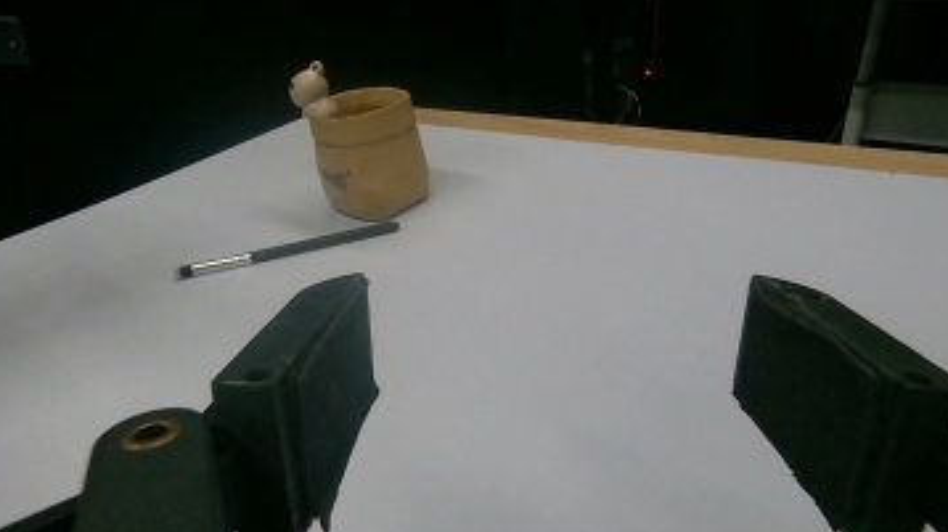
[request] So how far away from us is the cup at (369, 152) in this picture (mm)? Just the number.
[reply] 388
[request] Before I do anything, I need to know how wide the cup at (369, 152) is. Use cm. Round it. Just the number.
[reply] 7
